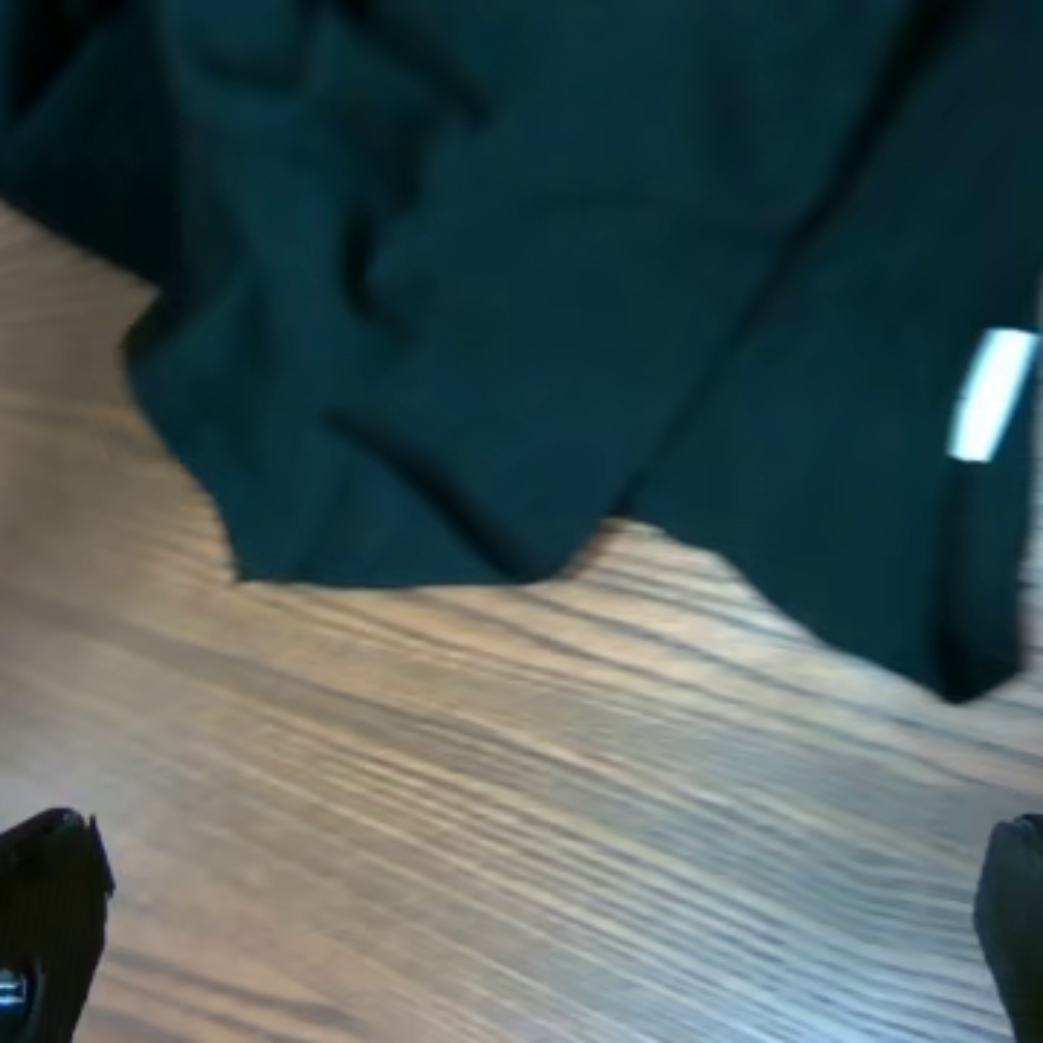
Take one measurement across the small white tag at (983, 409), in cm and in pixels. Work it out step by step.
Physical size ≈ 2.7 cm
Edge pixels: (964, 459), (1015, 332)
Size in pixels = √((1015 − 964)² + (459 − 332)²) = 137 px
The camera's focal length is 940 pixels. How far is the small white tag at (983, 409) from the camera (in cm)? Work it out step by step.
Distance from the camera = focal length × physical size / size in pixels = 940 × 2.7 / 137 = 18.5 cm
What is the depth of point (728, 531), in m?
0.220
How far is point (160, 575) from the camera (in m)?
0.314
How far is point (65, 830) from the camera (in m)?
0.088
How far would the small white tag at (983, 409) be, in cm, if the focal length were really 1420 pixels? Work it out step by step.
Distance from the camera = focal length × physical size / size in pixels = 1420 × 2.7 / 137 = 28.0 cm
